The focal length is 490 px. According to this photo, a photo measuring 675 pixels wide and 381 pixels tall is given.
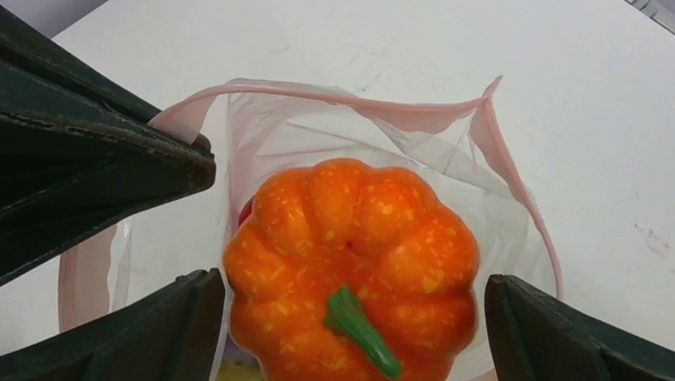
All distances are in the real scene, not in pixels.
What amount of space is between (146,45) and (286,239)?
0.483 meters

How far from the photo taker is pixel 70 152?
0.120m

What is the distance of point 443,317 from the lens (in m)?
0.124

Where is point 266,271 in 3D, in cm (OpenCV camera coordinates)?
(-1.9, 2.2, 13.2)

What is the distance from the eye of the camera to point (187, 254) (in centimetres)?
44.7

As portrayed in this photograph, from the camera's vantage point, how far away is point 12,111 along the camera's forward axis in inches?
4.00

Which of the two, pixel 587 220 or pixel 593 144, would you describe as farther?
pixel 593 144

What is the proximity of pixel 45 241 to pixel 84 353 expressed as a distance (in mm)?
67

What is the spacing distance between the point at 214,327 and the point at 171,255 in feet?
1.077

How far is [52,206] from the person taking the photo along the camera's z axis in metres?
0.131

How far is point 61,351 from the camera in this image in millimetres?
84

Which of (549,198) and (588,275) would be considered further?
(549,198)

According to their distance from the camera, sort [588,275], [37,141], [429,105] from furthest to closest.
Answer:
[429,105] → [588,275] → [37,141]

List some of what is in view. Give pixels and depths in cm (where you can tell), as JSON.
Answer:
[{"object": "clear zip-top bag", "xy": [451, 166]}, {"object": "orange toy pumpkin", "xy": [352, 284], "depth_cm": 13.1}]

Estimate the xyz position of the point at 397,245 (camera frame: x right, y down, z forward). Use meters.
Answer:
(0.016, 0.015, 0.127)

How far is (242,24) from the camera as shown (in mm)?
545

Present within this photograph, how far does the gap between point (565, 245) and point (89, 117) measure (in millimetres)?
410

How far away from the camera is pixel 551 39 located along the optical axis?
0.512 metres
